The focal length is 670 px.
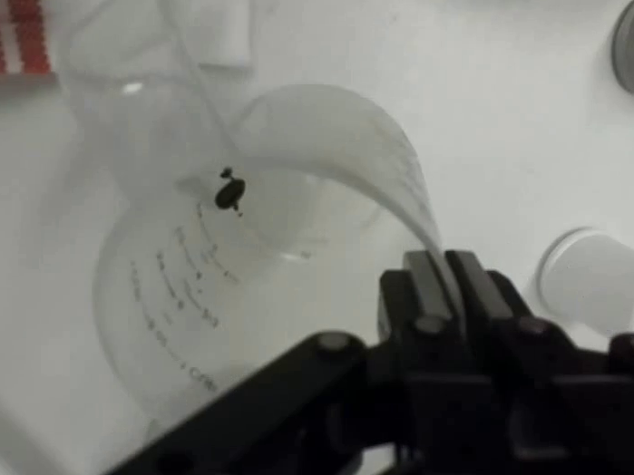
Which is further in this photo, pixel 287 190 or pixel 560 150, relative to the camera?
pixel 560 150

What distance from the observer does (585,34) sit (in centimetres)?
27.8

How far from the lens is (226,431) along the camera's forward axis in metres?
0.098

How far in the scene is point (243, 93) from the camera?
241 mm

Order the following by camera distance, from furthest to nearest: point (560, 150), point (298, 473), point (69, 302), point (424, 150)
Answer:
1. point (560, 150)
2. point (424, 150)
3. point (69, 302)
4. point (298, 473)

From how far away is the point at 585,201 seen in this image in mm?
306

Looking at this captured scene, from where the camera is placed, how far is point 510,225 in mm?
297

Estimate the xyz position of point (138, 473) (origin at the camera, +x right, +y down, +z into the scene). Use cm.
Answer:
(-2.4, 3.2, 9.1)

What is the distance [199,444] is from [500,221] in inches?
8.85

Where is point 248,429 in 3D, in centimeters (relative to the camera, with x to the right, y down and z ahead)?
(-1.0, 2.8, 9.9)

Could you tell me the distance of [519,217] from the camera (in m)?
0.297

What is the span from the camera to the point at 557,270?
0.307 m

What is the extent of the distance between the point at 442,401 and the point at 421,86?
184mm

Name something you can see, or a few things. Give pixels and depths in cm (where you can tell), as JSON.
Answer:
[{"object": "clear measuring cup", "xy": [271, 295]}, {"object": "white bottle", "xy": [607, 286], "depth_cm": 28.5}]

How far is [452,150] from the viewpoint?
276mm

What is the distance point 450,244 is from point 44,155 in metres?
0.167

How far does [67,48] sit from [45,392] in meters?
0.132

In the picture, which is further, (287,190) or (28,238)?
(287,190)
